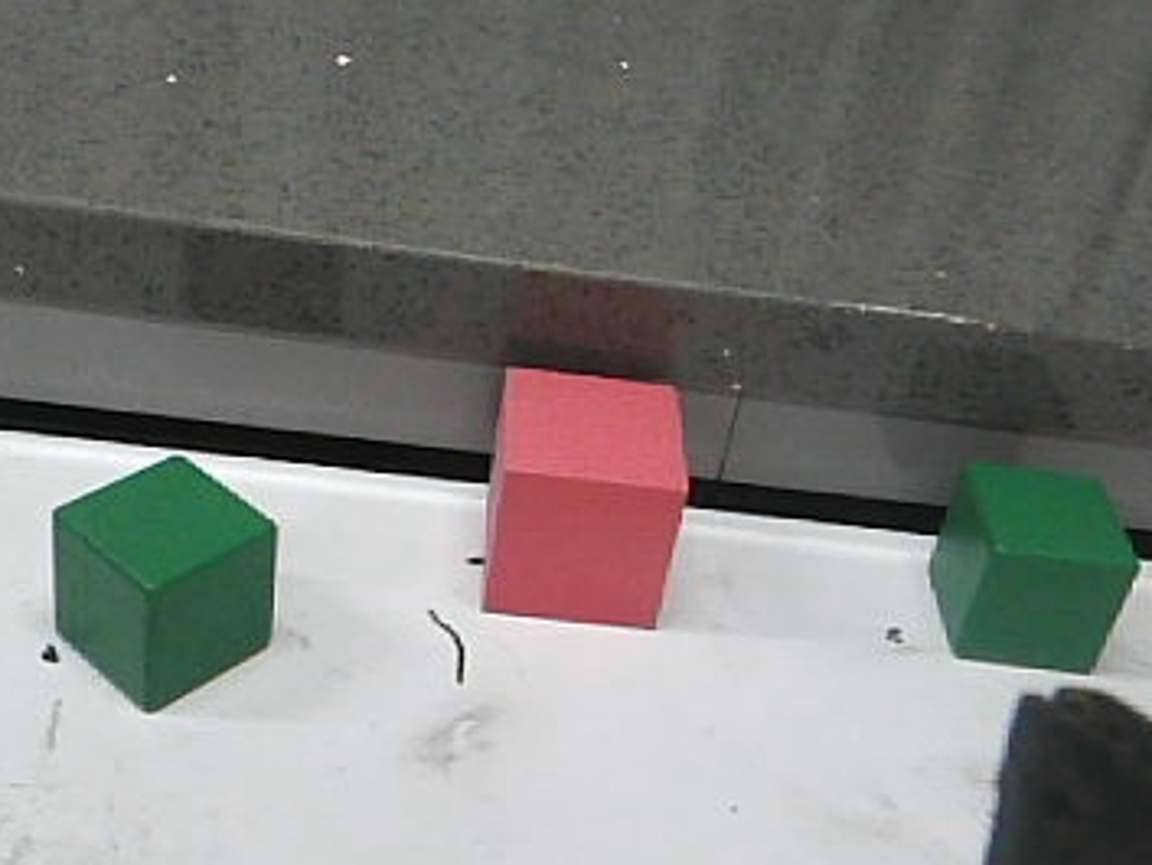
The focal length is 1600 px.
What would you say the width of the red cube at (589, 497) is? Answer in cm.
6.1
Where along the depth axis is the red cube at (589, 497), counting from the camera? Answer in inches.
19.9
